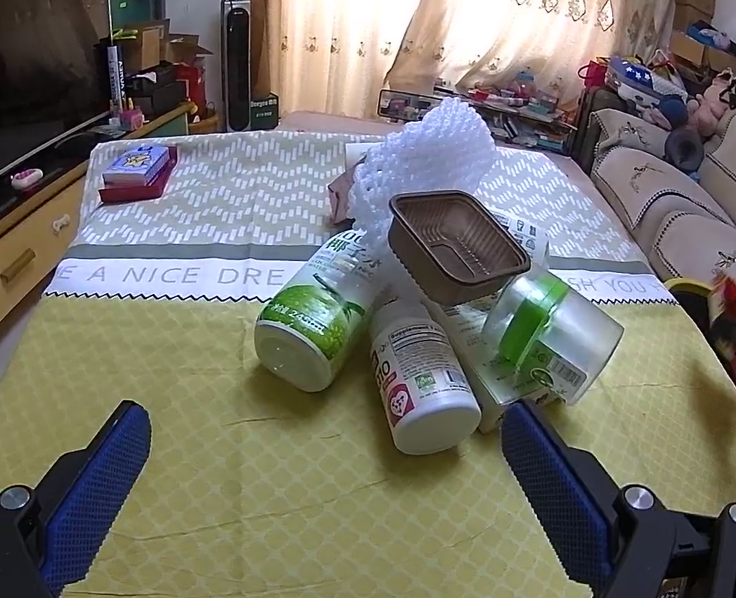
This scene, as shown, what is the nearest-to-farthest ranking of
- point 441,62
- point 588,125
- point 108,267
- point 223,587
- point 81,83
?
point 223,587
point 108,267
point 81,83
point 588,125
point 441,62

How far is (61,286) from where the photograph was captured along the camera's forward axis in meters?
0.288

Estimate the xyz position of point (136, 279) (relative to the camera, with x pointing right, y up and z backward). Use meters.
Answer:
(-0.182, 0.015, -0.307)

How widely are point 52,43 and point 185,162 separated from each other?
151.2 centimetres

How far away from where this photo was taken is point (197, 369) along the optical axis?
0.821 ft

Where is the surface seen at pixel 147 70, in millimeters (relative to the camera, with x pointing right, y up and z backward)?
(-1034, 1106, -1678)

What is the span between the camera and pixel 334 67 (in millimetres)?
2631

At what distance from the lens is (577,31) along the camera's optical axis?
2.260m

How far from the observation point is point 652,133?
1.841 metres

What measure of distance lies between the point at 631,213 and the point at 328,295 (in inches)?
73.61

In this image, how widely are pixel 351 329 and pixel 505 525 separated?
13.6cm

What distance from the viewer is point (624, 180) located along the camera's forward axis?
5.652 ft

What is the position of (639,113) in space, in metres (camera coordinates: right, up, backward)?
(1.551, 1.004, -1.912)

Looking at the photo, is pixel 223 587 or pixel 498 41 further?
pixel 498 41

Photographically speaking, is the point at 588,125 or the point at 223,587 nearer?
the point at 223,587

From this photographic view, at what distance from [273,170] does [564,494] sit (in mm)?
464

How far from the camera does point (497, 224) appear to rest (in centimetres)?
25.0

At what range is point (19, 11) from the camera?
92.1cm

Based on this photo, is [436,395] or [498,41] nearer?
[436,395]

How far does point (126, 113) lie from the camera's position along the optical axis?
154.6 centimetres

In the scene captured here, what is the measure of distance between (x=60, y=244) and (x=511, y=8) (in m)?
2.862

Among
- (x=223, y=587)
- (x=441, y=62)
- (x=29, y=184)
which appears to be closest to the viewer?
(x=223, y=587)

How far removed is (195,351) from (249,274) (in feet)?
0.285
